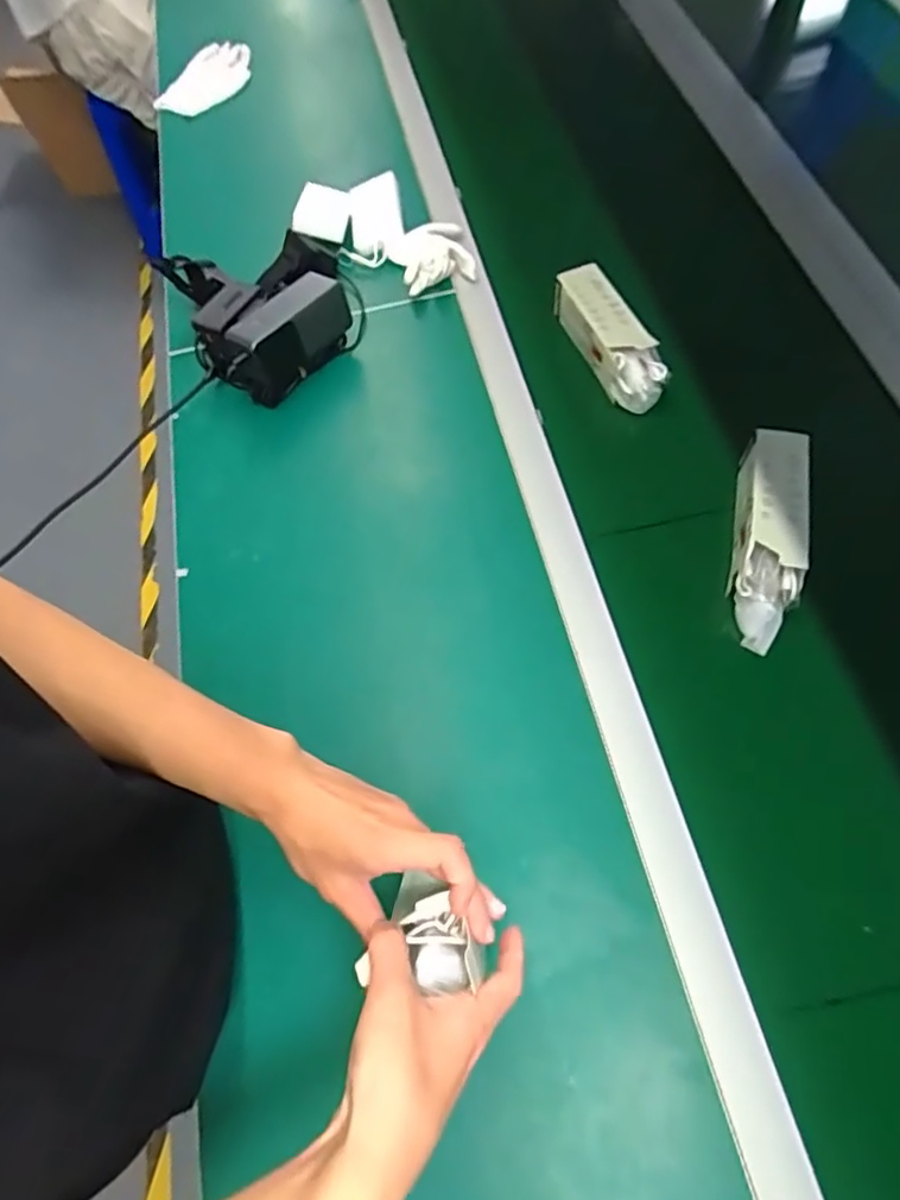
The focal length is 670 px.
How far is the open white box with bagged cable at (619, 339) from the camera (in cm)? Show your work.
Edge pixels: (564, 271), (654, 407)
Real size: about 17.3 cm
Apparent size = sqrt((654 - 564)^2 + (407 - 271)^2) = 163 px
Distance = focal length * real size / apparent size = 670 * 17.3 / 163 = 71.1 cm
